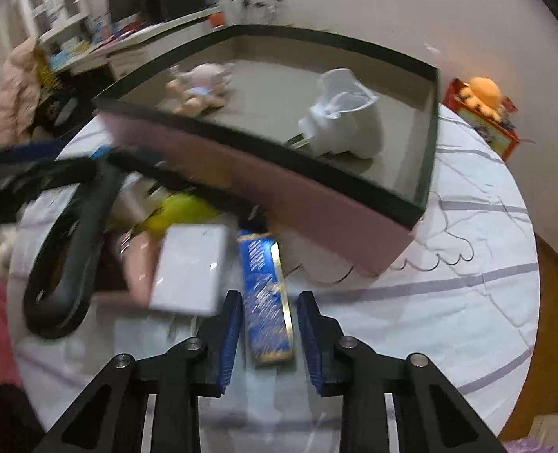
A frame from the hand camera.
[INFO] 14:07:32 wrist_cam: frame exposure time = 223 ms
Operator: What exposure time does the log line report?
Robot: 223 ms
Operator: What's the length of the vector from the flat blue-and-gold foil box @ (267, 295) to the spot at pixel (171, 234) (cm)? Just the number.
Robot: 6.2
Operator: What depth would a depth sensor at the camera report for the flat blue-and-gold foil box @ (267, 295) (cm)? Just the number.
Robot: 11.1
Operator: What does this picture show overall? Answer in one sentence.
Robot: A robot's or hand-held gripper with dark fingers is over a pale wooden tabletop, in front of an open pinkish box with a dark rim and a cluster of assorted small items.
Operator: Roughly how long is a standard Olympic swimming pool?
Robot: A standard Olympic swimming pool is 50 metres long.
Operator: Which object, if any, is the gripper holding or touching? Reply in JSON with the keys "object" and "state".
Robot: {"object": "narrow blue item with gold-coloured markings", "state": "between the gripper's fingertips"}
